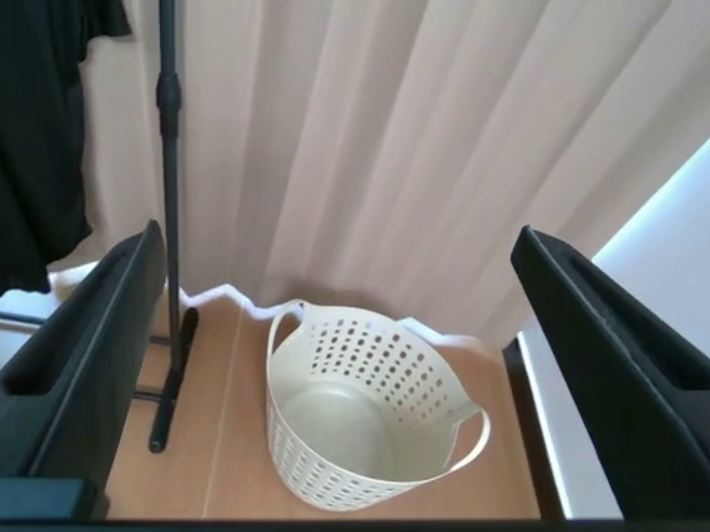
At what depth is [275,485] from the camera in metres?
1.07

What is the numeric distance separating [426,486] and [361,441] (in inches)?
7.42

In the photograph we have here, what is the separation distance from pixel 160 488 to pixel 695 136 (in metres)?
1.24

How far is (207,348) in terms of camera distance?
1.21 m

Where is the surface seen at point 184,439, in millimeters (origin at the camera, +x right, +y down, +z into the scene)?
(-395, 400, 1058)

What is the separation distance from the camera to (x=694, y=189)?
88.5 cm

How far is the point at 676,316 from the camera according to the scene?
0.87 metres

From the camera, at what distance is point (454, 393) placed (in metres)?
1.09

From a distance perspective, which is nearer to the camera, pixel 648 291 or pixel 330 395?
pixel 648 291

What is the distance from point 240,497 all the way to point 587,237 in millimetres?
948

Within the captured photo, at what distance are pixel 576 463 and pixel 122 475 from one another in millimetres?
973

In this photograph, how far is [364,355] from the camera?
1.23 m

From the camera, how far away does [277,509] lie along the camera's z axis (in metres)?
1.04

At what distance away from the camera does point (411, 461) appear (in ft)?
3.73

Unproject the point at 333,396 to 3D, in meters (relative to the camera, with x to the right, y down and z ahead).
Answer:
(-0.060, 0.337, 1.232)

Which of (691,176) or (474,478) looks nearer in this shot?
(691,176)

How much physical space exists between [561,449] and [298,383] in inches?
24.41

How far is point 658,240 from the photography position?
0.93m

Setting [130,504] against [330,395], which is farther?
[330,395]

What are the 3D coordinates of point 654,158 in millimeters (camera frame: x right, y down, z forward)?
(551, -199, 943)

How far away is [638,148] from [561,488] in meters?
0.73
